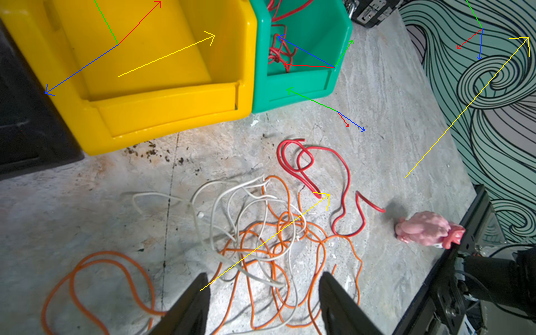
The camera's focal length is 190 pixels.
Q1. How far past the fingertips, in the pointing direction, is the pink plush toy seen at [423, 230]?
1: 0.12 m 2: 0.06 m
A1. 1

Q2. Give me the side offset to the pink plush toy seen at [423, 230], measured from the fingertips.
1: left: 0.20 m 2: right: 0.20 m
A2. 2

